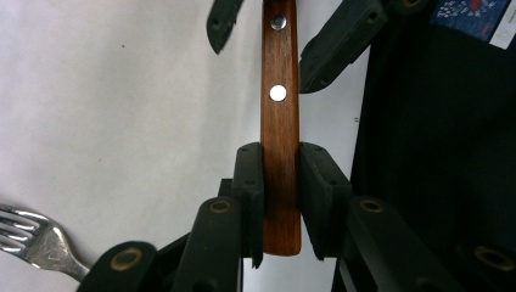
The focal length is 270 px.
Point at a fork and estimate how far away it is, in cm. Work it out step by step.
Position in the image: (33, 240)
Opposite edges: (35, 265), (50, 219)
Apparent size = sqrt((50 - 35)^2 + (265 - 219)^2) = 48 px
Actual size ≈ 2.5 cm
Depth = focal length * actual size / apparent size = 270 * 2.5 / 48 = 14.1 cm
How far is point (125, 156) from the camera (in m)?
0.149
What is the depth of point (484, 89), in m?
0.177
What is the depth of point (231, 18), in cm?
7.9
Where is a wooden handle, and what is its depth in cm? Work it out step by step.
Position in the image: (280, 112)
Opposite edges: (260, 128), (298, 127)
Apparent size = sqrt((298 - 260)^2 + (128 - 127)^2) = 38 px
Actual size ≈ 1.3 cm
Depth = focal length * actual size / apparent size = 270 * 1.3 / 38 = 9.2 cm
